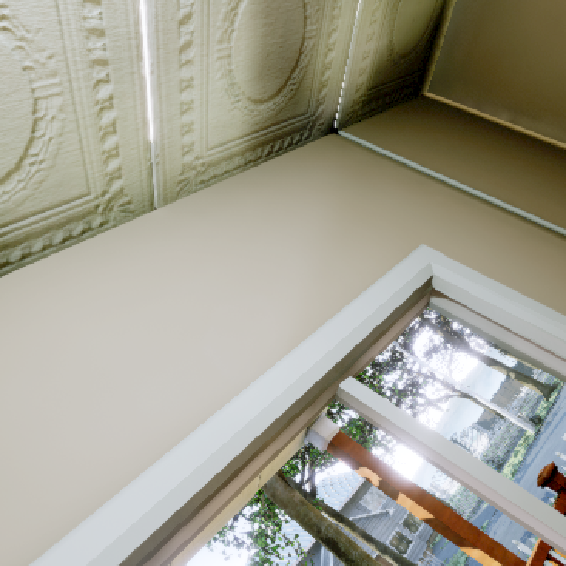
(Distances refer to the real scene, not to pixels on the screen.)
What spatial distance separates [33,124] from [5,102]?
0.24 ft

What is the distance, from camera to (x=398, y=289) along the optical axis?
1.44 metres

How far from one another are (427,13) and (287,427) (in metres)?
2.17

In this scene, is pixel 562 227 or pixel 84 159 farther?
pixel 562 227

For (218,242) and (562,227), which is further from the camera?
(562,227)

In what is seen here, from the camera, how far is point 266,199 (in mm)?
1770

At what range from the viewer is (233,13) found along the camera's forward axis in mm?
1549

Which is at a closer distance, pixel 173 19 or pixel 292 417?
pixel 292 417

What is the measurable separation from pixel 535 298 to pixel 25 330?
1.42m

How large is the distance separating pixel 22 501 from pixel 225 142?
1.29m

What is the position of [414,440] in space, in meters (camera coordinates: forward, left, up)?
(1.10, -0.30, -0.37)

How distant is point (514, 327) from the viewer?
4.71 feet

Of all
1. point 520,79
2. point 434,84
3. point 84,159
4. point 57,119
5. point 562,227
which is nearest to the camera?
point 57,119

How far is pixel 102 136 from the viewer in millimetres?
1365

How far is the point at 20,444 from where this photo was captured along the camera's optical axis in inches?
36.0

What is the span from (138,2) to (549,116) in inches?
81.5

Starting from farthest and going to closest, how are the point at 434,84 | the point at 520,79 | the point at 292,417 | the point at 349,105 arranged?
1. the point at 434,84
2. the point at 520,79
3. the point at 349,105
4. the point at 292,417

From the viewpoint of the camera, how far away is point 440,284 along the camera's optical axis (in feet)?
5.06

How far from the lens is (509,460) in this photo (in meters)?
24.2

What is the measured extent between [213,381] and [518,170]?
5.83 feet

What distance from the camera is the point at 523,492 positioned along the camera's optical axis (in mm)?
1010

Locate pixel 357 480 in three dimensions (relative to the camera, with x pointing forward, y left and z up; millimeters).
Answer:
(34321, -5445, -14605)

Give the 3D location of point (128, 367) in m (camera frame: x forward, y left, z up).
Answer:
(1.10, 0.35, -0.20)
